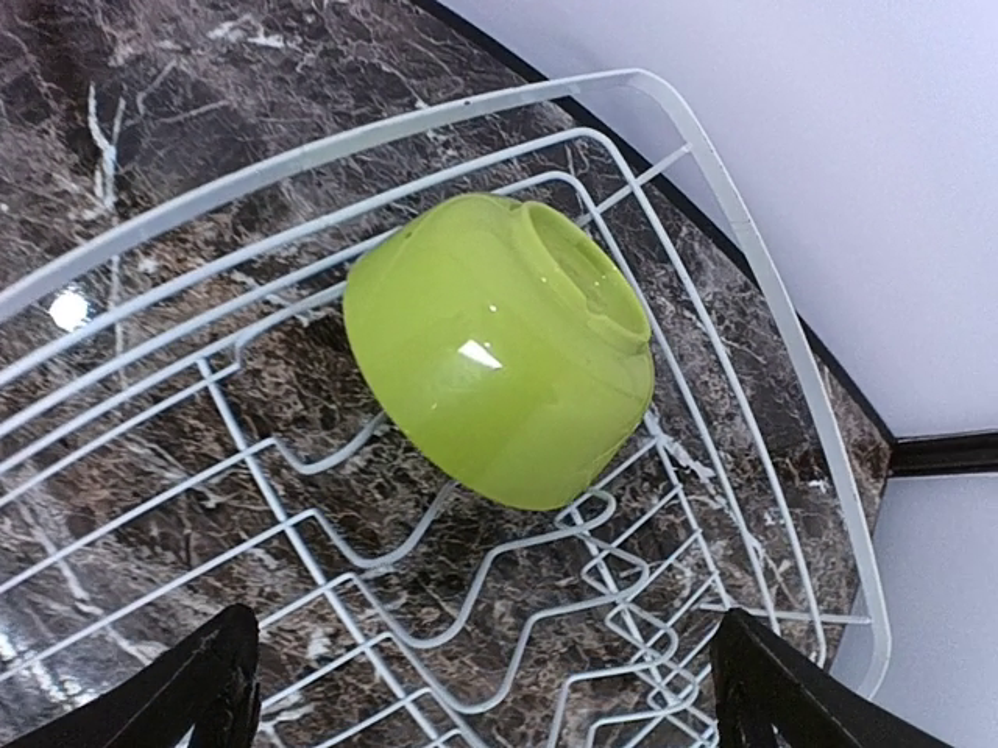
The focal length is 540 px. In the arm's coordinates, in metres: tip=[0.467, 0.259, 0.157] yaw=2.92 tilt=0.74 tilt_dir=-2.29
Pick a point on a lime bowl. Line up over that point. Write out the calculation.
Lime bowl: at (496, 331)
Where the gripper would land: (357, 551)
Gap right in the image ≈ 0.016 m
Gap up in the image ≈ 0.071 m
Image right, in the arm's axes = (cos(yaw), sin(yaw)) = (cos(2.92), sin(2.92)) = (-0.976, 0.220)
Image up, in the arm's axes = (-sin(yaw), cos(yaw)) = (-0.220, -0.976)
Move = gap right × image right + gap up × image up = 0.016 × (-0.976, 0.220) + 0.071 × (-0.220, -0.976) = (-0.031, -0.066) m
Target = tip + move = (0.467, 0.259) + (-0.031, -0.066) = (0.436, 0.193) m
Distance to move = √((-0.031)² + (-0.066)²) = 0.073 m
Already lined up (within 0.02 m)? 0.073 ≥ 0.02, so no
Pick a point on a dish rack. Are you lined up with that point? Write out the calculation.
Dish rack: at (122, 396)
Where the gripper would land: (357, 551)
Gap right in the image ≈ -0.104 m
Gap up in the image ≈ 0.060 m
Image right, in the arm's axes = (cos(yaw), sin(yaw)) = (cos(2.92), sin(2.92)) = (-0.976, 0.220)
Image up, in the arm's axes = (-sin(yaw), cos(yaw)) = (-0.220, -0.976)
Move = gap right × image right + gap up × image up = -0.104 × (-0.976, 0.220) + 0.060 × (-0.220, -0.976) = (0.088, -0.081) m
Target = tip + move = (0.467, 0.259) + (0.088, -0.081) = (0.555, 0.178) m
Distance to move = √(0.088² + (-0.081)²) = 0.120 m
Lined up (within 0.02 m)? 0.120 ≥ 0.02, so no
